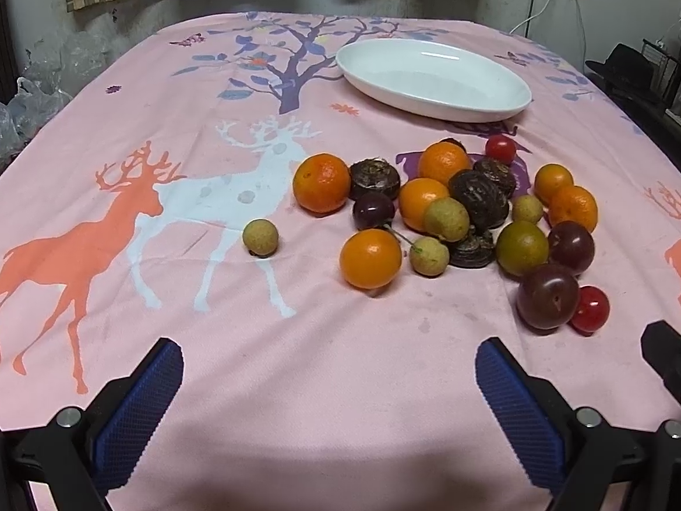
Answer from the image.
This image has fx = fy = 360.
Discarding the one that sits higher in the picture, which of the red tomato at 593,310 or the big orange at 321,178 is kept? The red tomato.
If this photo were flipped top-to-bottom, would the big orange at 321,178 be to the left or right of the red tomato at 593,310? Left.
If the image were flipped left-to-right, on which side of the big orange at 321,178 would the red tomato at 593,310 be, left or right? Left.
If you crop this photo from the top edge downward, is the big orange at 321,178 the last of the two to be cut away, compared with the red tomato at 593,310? No.
